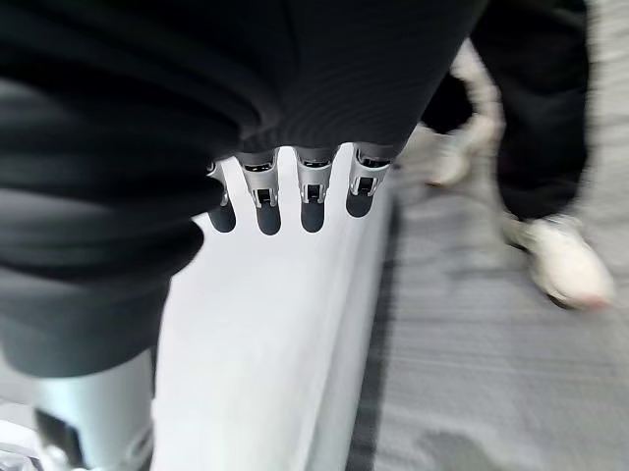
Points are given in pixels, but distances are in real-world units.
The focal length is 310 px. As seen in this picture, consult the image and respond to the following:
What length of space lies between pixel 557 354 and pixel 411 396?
23.9cm

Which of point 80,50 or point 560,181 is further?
point 560,181

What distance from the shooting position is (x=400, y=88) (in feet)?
0.241

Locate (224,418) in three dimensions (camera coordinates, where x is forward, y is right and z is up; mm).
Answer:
(327, -79, -177)

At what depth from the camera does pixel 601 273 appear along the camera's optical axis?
0.492 meters

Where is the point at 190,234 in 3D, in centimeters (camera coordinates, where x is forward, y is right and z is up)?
(6.4, -2.3, 0.3)

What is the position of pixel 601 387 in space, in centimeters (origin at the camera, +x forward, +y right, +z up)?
(43.8, 43.2, -19.6)

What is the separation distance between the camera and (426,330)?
608 mm

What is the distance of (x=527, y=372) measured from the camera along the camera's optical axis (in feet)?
1.618

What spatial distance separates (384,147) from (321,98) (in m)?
0.061

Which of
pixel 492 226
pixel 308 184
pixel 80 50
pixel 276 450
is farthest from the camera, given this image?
pixel 492 226

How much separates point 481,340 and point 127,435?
1.990 feet

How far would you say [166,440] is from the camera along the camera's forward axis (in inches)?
13.10

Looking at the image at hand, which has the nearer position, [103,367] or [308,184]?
[103,367]

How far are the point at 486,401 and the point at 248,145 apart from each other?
0.591m

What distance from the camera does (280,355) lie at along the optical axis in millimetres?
358

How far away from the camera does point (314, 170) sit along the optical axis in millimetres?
156

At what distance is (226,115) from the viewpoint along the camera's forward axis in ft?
0.197

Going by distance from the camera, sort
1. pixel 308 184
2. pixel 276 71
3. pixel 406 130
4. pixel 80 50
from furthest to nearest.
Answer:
1. pixel 308 184
2. pixel 406 130
3. pixel 276 71
4. pixel 80 50

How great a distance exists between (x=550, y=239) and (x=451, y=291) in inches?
7.25

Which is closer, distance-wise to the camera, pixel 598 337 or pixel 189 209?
pixel 189 209

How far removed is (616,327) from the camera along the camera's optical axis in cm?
46.2

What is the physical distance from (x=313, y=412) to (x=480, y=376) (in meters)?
0.319
